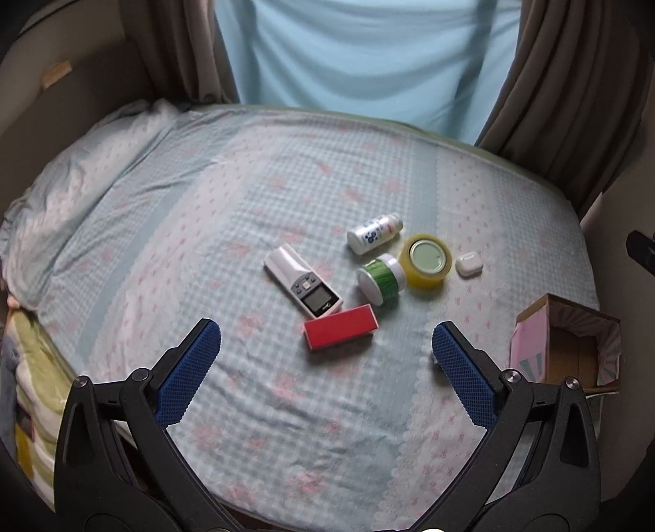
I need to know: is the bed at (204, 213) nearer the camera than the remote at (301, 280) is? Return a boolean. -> False
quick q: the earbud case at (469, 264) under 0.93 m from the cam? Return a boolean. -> True
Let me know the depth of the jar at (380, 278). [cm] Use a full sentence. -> From where the picture was taken, the jar at (380, 278) is about 37.4 cm away.
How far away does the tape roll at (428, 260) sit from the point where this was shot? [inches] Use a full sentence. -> Relative to the camera, the tape roll at (428, 260) sits at a depth of 16.6 in.
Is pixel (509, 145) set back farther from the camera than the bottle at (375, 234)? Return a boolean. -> True
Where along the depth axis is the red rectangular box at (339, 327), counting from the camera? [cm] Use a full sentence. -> In camera coordinates, the red rectangular box at (339, 327) has a depth of 35.4 cm.
